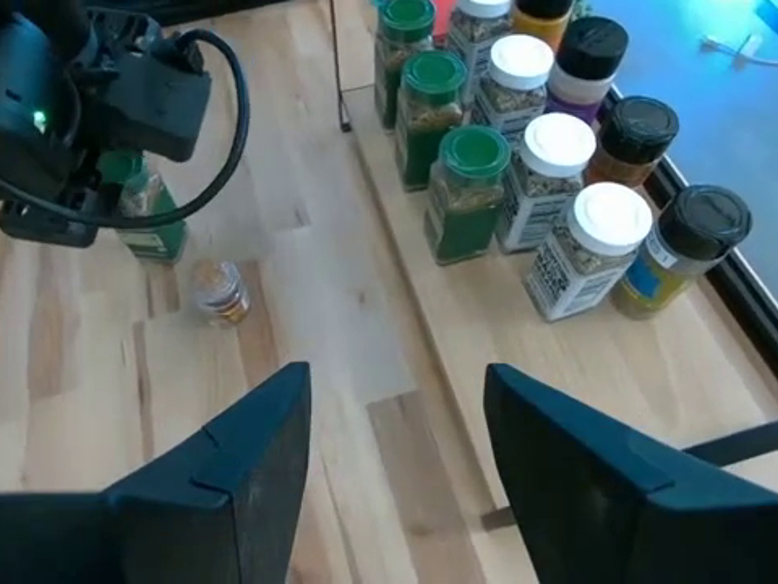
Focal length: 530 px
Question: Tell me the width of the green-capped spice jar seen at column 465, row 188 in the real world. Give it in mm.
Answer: ~51 mm

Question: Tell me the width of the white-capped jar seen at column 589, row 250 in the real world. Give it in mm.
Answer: ~53 mm

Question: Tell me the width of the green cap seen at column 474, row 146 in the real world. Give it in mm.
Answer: ~43 mm

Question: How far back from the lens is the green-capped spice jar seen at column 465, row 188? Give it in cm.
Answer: ~33.5 cm

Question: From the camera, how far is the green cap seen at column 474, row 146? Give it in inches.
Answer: ~13.2 in

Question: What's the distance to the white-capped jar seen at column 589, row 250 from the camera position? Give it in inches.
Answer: ~12.4 in

